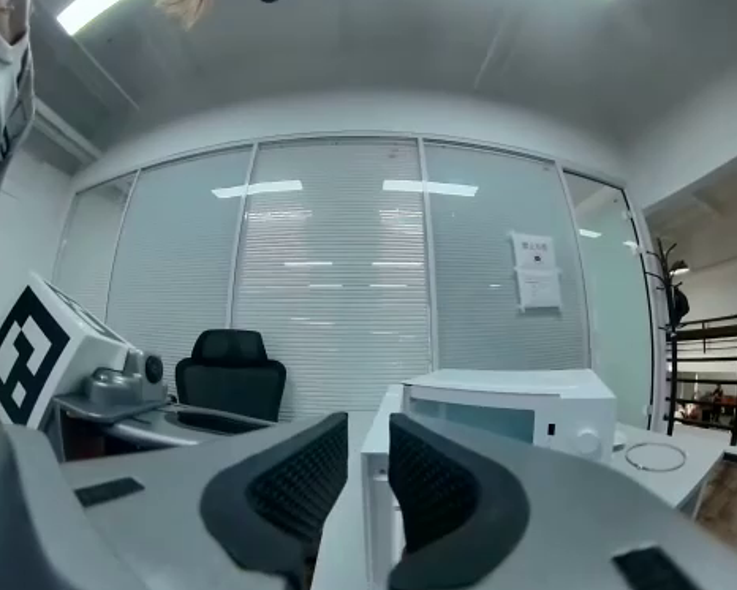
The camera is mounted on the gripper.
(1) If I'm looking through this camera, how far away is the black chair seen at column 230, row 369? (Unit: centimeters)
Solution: Roughly 97 centimeters
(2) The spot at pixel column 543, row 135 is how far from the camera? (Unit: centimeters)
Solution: Roughly 140 centimeters
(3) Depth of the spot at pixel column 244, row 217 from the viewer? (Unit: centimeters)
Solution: Roughly 125 centimeters
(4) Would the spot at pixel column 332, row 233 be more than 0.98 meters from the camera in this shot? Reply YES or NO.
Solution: YES
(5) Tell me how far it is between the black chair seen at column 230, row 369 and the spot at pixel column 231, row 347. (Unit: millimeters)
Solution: Roughly 101 millimeters
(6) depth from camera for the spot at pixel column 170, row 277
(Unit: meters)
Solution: Roughly 1.18 meters
